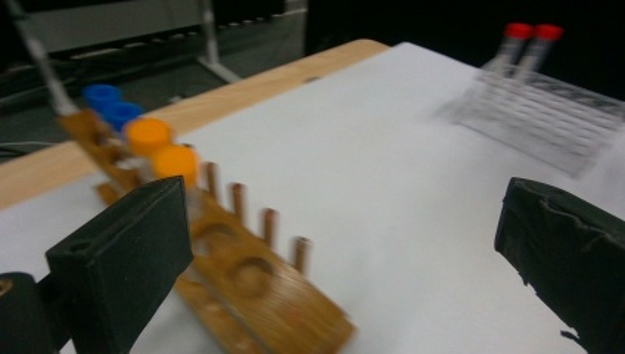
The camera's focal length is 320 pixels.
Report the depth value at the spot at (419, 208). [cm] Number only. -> 31.2
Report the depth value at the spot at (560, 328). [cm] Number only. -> 23.4
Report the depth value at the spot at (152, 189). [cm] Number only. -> 7.5
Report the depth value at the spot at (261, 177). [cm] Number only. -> 32.5
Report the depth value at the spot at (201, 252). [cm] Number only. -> 15.8
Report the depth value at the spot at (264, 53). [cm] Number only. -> 201.3
